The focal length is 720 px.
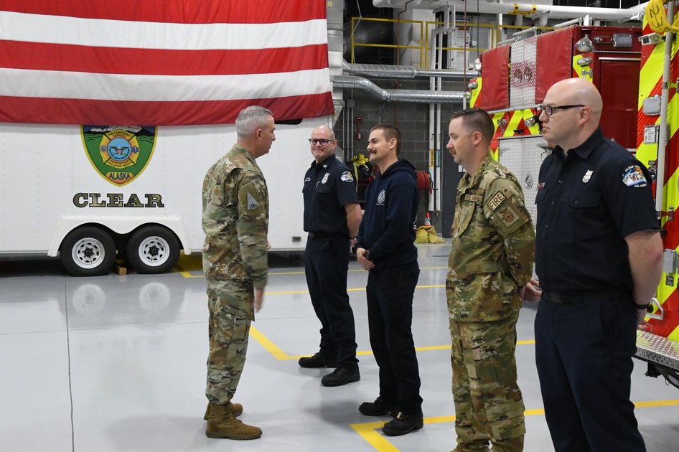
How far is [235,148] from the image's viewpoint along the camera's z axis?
5.08 metres

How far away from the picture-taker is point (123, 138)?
11.6 meters

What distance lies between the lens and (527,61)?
858 cm

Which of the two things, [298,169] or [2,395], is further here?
[298,169]

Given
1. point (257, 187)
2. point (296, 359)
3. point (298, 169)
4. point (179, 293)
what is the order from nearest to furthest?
point (257, 187), point (296, 359), point (179, 293), point (298, 169)

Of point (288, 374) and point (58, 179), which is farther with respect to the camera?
point (58, 179)

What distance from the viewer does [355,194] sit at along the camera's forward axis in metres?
6.24

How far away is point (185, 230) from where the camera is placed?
469 inches

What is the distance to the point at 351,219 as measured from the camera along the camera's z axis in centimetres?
625

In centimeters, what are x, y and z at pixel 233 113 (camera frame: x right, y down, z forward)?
(-174, -185, 1189)

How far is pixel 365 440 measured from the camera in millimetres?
4956

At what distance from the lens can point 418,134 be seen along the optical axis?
59.0ft

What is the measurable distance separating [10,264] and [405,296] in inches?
416

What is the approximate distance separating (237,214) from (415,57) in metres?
14.1

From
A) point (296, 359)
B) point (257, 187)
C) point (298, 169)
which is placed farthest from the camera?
point (298, 169)

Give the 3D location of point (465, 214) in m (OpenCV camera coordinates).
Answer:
(0.69, -0.06, 3.92)

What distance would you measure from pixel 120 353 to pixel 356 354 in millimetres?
2326

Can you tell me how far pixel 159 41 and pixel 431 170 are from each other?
843 cm

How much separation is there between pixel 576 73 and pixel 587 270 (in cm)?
507

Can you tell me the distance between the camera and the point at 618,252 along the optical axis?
3212mm

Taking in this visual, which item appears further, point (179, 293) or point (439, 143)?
point (439, 143)

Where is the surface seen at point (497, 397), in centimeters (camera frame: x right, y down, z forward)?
(83, 90, 377)

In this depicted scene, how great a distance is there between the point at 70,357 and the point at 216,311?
2738 millimetres
